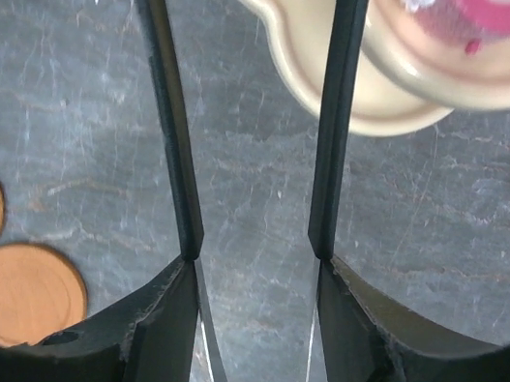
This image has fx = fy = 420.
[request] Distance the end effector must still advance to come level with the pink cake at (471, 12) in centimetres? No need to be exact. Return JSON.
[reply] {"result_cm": 7}
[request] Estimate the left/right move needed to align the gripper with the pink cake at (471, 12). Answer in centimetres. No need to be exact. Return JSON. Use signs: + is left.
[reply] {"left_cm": -8}
